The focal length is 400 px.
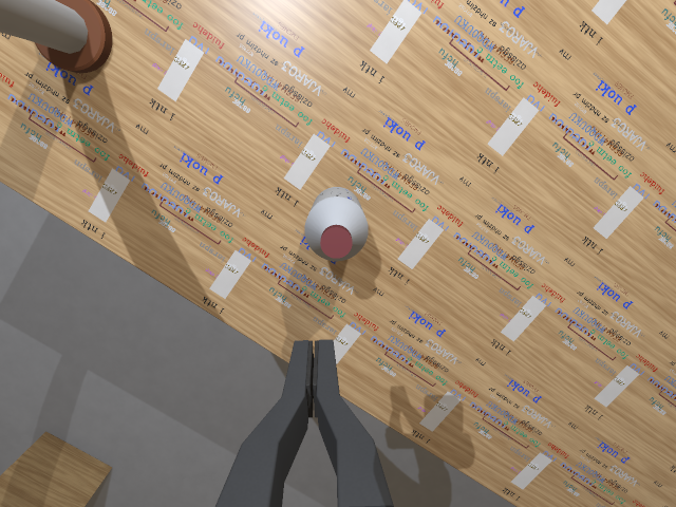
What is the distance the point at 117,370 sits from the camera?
1.49m

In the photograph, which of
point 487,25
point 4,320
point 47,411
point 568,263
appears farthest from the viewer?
point 47,411

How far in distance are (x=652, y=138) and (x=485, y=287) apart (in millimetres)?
293

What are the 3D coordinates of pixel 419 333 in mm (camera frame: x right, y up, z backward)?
(124, -121, -612)

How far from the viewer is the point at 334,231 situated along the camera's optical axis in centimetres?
37.5

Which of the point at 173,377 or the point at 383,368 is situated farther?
the point at 173,377

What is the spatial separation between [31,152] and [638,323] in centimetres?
90.1

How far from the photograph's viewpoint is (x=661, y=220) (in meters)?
0.57

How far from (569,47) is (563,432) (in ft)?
1.89

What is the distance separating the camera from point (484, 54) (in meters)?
0.52

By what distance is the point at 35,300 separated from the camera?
4.674 ft

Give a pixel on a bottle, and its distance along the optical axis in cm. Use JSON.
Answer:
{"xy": [336, 218], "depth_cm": 40.2}

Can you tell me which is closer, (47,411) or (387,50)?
(387,50)

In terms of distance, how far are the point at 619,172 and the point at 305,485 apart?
62.27 inches

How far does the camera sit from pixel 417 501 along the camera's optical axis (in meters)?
1.65

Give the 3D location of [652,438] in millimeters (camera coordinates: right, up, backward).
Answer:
(513, -302, -659)

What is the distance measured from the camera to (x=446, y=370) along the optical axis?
2.059ft

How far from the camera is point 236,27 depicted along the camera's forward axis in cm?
50.7
